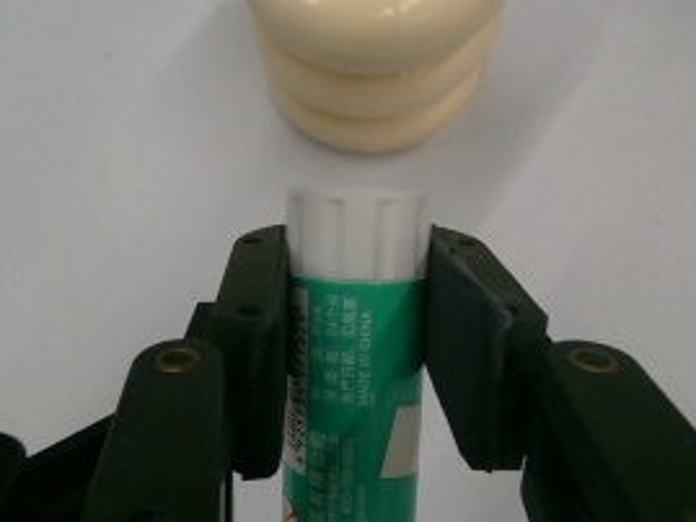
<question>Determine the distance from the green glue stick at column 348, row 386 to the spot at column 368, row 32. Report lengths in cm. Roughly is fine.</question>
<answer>13 cm.</answer>
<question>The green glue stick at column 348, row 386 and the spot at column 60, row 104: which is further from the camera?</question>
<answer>The spot at column 60, row 104.</answer>
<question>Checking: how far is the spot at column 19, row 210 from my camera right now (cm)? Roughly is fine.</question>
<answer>27 cm.</answer>
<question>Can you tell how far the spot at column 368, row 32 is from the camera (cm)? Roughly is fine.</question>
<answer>18 cm.</answer>
